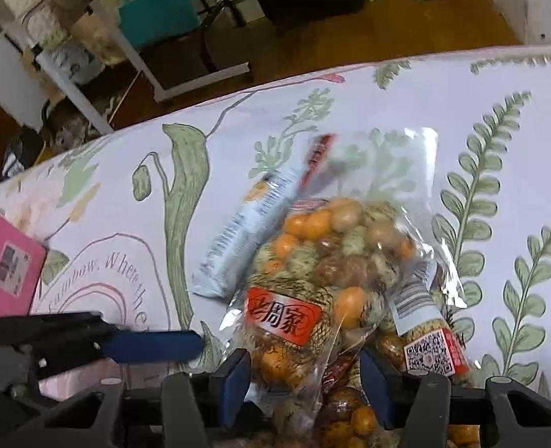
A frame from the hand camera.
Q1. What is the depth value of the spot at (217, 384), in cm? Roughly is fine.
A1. Approx. 9 centimetres

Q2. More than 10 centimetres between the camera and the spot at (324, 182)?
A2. Yes

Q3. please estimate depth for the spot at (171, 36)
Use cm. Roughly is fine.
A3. Approx. 131 centimetres

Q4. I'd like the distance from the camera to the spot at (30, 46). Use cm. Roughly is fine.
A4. Approx. 75 centimetres

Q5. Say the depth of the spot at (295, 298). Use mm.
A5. Approx. 138 millimetres

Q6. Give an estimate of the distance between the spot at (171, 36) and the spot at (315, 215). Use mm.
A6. Approx. 1426 millimetres

